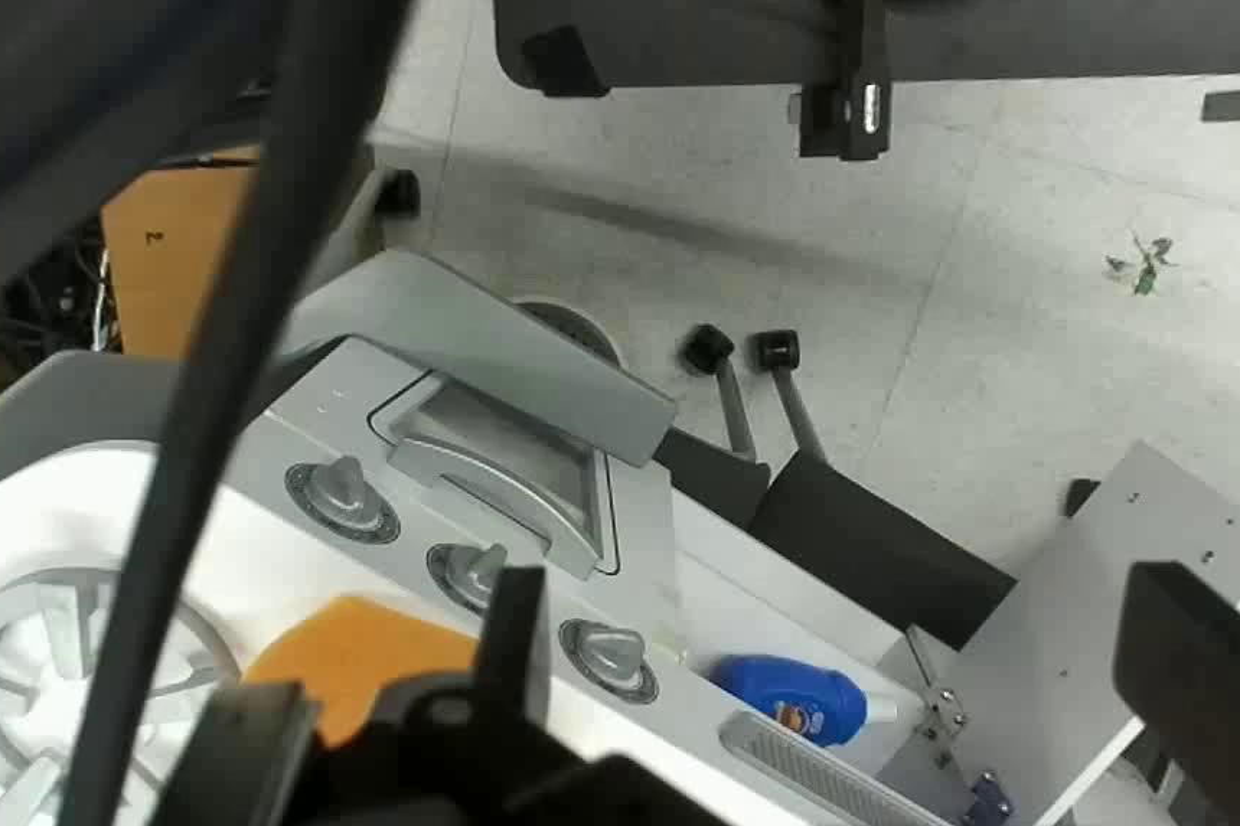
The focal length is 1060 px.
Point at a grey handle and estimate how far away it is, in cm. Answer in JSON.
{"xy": [424, 459], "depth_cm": 56.5}
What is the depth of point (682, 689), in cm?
54.2
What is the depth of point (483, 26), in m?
1.221
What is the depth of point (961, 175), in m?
1.268
